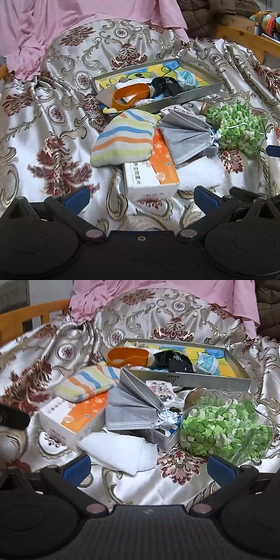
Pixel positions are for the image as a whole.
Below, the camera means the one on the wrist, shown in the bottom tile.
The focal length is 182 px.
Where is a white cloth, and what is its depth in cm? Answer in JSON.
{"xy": [120, 452], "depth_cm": 23.5}
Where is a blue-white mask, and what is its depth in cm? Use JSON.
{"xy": [207, 363], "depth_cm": 39.4}
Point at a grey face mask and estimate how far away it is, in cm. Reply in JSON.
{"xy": [131, 405], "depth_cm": 26.5}
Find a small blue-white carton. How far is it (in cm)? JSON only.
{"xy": [167, 436], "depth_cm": 25.5}
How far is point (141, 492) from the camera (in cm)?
20.8
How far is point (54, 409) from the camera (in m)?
0.240
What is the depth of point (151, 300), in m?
0.655
